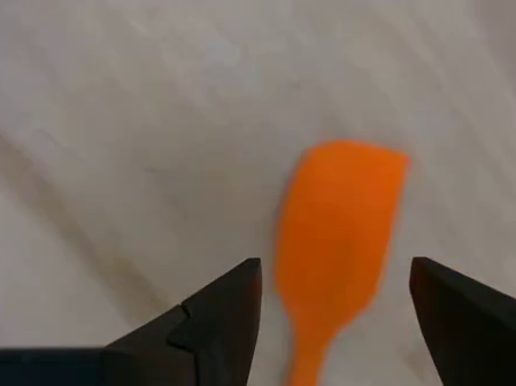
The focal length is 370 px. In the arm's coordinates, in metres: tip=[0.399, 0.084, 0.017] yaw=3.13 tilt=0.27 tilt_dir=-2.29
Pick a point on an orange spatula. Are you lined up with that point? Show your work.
Orange spatula: at (334, 230)
Going straight down, the gripper lands at: (319, 253)
Gap right in the image ≈ 0.005 m
Gap up in the image ≈ 0.008 m
Image right, in the arm's axes = (cos(yaw), sin(yaw)) = (cos(3.13), sin(3.13)) = (-1.000, 0.012)
Image up, in the arm's axes = (-sin(yaw), cos(yaw)) = (-0.012, -1.000)
Move = gap right × image right + gap up × image up = 0.005 × (-1.000, 0.012) + 0.008 × (-0.012, -1.000) = (-0.005, -0.008) m
New position = tip + move = (0.399, 0.084) + (-0.005, -0.008) = (0.394, 0.076) m
Distance to move = √((-0.005)² + (-0.008)²) = 0.009 m
Lined up (within 0.02 m)? 0.009 < 0.02, so yes
